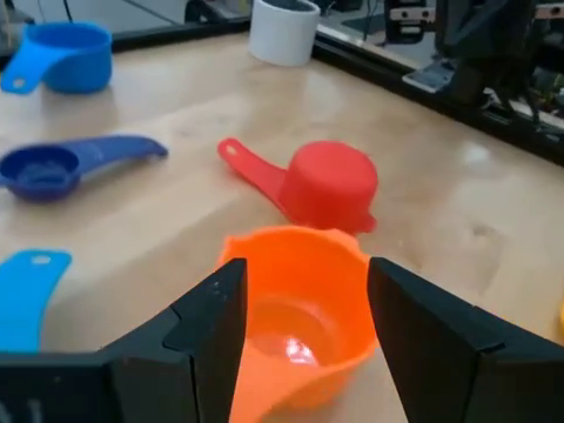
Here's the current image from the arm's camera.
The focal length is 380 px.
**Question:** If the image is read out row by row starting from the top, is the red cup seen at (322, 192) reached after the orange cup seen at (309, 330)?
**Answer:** no

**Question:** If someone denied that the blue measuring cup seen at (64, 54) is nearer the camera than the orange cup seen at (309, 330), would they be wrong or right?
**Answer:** right

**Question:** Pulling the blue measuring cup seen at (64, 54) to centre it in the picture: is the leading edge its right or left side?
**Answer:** right

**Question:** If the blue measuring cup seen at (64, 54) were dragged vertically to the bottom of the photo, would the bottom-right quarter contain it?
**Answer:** no

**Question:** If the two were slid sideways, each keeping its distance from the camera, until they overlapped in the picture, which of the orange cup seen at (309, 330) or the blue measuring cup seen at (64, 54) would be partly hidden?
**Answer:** the blue measuring cup

